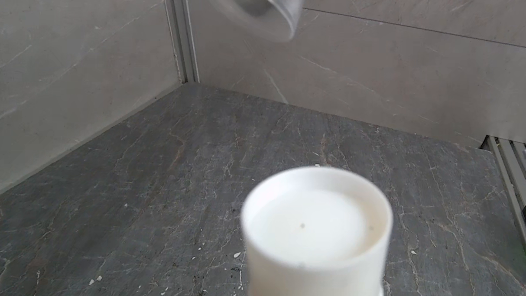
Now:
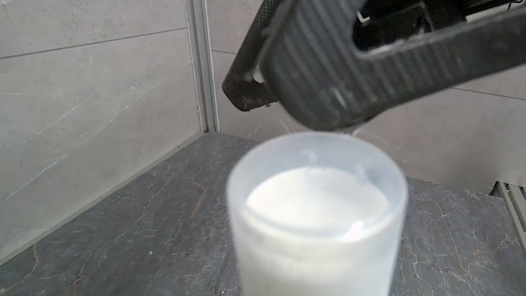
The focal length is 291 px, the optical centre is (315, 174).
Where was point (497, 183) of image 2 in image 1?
[487, 137]
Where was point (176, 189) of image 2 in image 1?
[152, 140]
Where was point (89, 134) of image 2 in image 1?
[50, 79]
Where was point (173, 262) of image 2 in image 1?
[150, 214]
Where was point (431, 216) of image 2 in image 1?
[419, 169]
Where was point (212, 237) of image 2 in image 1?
[192, 190]
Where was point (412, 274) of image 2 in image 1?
[398, 225]
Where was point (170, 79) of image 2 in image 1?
[140, 20]
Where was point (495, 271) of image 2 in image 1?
[481, 221]
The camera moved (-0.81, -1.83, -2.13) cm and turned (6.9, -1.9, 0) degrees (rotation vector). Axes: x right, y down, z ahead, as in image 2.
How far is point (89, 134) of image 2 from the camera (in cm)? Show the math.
Match in image 1: (50, 79)
Lens distortion: small, but non-square pixels can throw off triangulation
Depth ≈ 50.1 cm
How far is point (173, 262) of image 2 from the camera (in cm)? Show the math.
Match in image 1: (150, 214)
Lens distortion: small, but non-square pixels can throw off triangulation
Depth ≈ 41.0 cm
